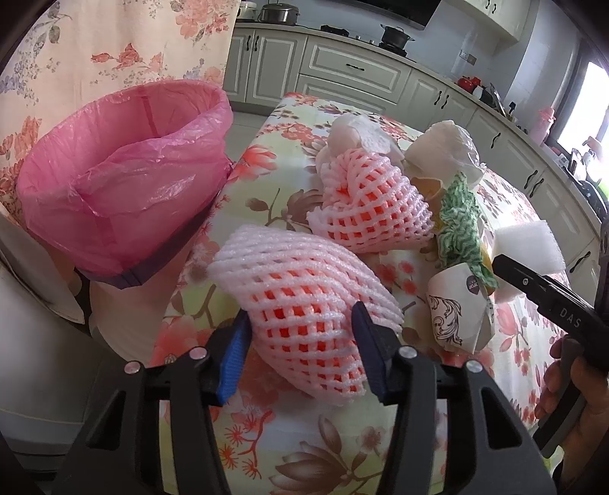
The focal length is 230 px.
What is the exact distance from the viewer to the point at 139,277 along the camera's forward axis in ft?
0.54

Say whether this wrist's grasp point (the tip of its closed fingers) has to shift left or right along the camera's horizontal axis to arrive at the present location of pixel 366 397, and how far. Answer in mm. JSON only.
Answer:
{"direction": "right", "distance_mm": 43}

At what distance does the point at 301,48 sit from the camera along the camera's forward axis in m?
1.17

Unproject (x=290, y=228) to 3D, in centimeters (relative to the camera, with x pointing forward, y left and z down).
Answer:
(20.2, 1.1, -2.0)

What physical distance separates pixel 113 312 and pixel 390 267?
338 millimetres

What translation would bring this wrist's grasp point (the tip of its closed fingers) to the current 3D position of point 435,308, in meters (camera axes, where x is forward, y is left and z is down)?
(0.019, -0.097, 0.008)

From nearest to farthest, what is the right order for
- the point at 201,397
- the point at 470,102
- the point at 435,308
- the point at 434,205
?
the point at 201,397
the point at 435,308
the point at 434,205
the point at 470,102

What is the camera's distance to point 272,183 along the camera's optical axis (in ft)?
0.76

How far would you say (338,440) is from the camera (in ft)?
0.37

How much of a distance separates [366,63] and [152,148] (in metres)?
1.70

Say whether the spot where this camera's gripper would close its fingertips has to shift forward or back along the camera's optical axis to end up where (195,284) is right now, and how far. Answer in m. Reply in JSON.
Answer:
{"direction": "forward", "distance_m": 0.025}

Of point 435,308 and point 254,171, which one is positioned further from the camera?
point 254,171

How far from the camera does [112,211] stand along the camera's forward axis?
0.345 feet

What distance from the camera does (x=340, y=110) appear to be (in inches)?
16.10

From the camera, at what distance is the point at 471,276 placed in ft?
0.47

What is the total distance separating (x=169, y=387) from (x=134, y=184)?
10.9 centimetres

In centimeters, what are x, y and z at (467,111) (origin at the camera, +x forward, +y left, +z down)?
(120.3, -123.0, -104.6)

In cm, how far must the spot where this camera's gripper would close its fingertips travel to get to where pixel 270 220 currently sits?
10.0

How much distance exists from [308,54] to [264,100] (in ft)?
1.68

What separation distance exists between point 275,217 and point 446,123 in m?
0.18

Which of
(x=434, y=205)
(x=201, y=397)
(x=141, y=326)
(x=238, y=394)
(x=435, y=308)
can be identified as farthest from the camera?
(x=141, y=326)

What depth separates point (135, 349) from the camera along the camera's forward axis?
0.728ft

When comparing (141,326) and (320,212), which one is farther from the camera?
(141,326)

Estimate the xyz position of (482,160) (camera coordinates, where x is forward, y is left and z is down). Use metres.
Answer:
(1.133, -1.186, -0.596)

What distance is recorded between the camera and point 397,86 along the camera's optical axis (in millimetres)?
1253

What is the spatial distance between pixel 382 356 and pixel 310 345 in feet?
0.12

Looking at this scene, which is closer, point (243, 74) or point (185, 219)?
point (185, 219)
